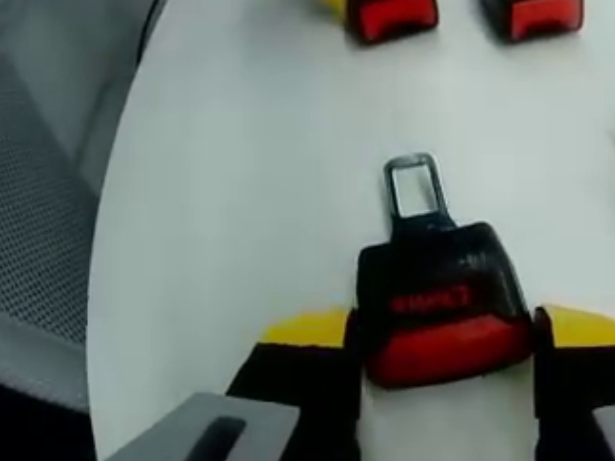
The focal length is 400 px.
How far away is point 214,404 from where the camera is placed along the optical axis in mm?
74

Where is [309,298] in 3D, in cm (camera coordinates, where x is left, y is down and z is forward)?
(0.0, 2.8, 16.7)

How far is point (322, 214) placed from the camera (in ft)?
0.610

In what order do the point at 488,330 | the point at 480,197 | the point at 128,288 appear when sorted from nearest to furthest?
the point at 488,330
the point at 480,197
the point at 128,288

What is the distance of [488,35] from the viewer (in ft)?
0.701

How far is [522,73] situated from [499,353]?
0.534 ft

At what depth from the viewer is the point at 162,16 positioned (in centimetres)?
40.1

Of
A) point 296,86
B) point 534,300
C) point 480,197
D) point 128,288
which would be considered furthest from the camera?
point 296,86

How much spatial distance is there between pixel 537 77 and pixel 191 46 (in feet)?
0.942

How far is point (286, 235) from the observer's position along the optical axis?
0.612 ft

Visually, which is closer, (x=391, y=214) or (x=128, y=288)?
(x=391, y=214)

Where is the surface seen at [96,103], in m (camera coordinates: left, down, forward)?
(0.213, -0.103, 0.341)

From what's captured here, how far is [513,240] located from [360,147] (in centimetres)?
8.9

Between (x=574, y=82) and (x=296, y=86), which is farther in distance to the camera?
(x=296, y=86)

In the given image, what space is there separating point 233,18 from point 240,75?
0.104 m

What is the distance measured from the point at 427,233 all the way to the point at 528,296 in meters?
0.047

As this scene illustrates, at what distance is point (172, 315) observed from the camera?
186 millimetres

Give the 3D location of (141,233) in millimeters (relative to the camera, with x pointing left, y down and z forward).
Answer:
(97, 6, 221)

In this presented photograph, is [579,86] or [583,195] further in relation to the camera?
[579,86]

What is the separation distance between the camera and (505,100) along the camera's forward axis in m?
0.183

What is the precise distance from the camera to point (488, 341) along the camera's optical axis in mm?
107

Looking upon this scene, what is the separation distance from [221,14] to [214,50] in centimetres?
7.0

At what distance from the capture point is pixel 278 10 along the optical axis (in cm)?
31.2
